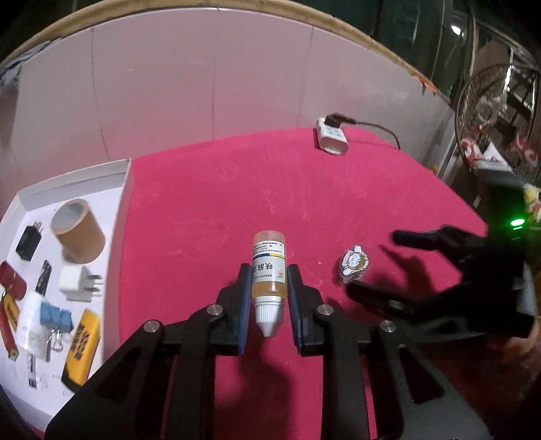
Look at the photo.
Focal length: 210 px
In this picture, how far from the camera is the point at <359, 179>? roughly 307 mm
What is the direct line distance between the point at <143, 86> and the point at <342, 137>? roughly 345 mm
How far from the camera would you say the point at <310, 277> is? roughly 179 mm
I need to know: is the point at <143, 86> over 400 mm from the camera? no
How far do you reckon the point at <310, 277> is from the point at <372, 147>? roughly 380 mm
Give an estimate of the distance between the point at <285, 63> and the point at <359, 179>. roughly 244 mm
How far back from the lens is the point at <342, 137>? roughly 347 mm
Estimate depth: the point at <271, 177>. roughly 280 mm
